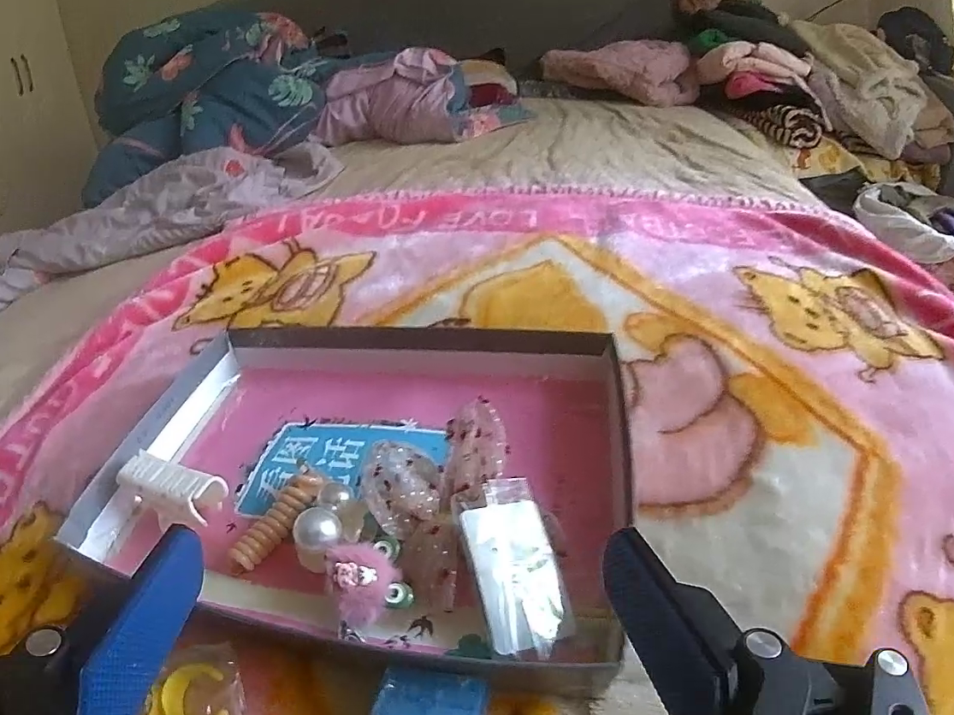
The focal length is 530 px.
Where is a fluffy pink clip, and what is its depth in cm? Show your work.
Location: (362, 576)
Opposite edges: (327, 585), (393, 585)
Size in the image = 393 - 327 = 66 px
True size ~ 2.9 cm
Depth = focal length * true size / size in the image = 530 * 2.9 / 66 = 23.3 cm
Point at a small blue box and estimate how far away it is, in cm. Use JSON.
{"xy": [418, 706], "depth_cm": 17.6}
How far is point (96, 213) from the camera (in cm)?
92.3
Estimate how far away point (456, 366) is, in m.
0.369
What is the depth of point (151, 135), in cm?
108.2
